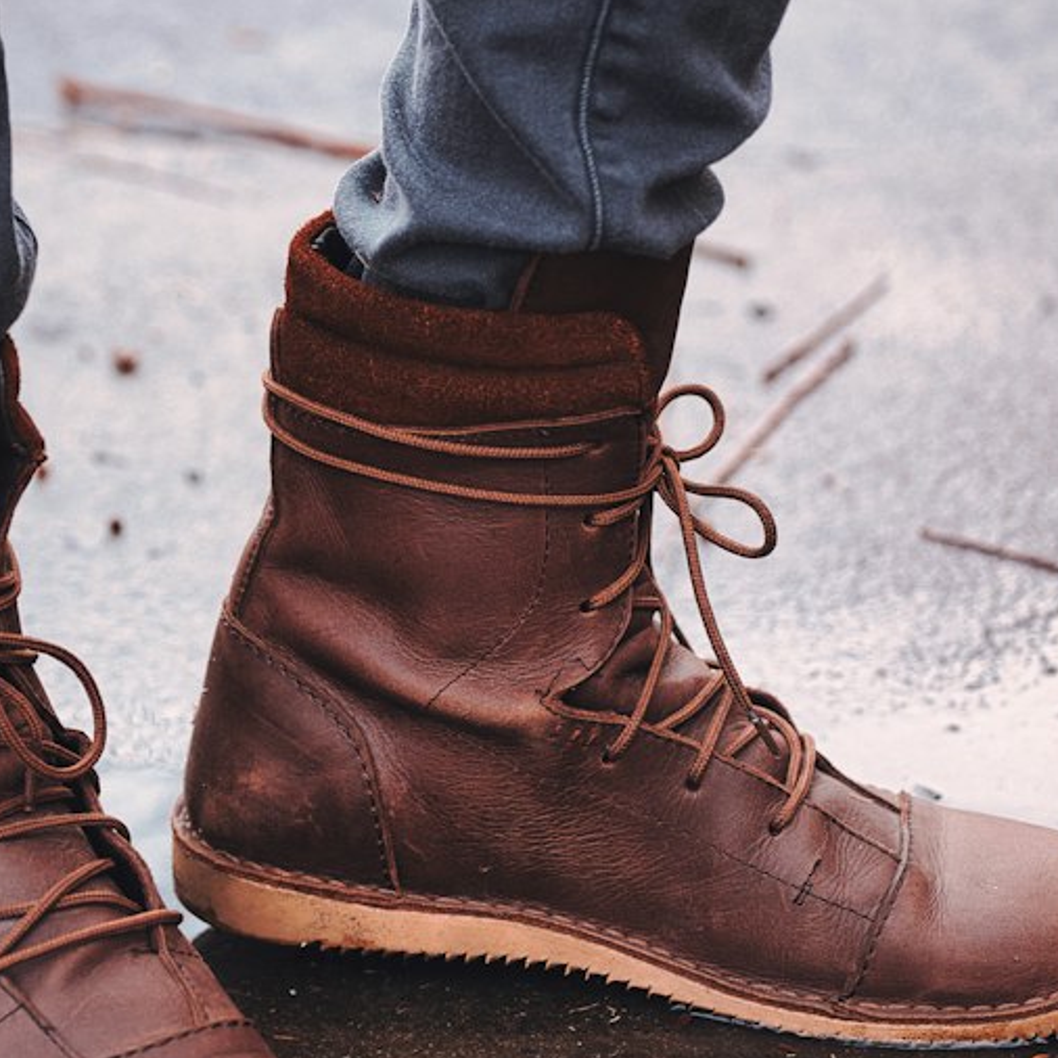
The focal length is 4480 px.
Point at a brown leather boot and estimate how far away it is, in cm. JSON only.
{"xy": [582, 705], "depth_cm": 126.2}
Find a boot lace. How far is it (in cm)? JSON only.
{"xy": [640, 494], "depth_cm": 126.3}
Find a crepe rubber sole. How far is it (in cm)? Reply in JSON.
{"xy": [619, 956], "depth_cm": 127.1}
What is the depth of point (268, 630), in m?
1.285
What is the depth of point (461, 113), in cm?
121.9
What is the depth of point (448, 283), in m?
1.234
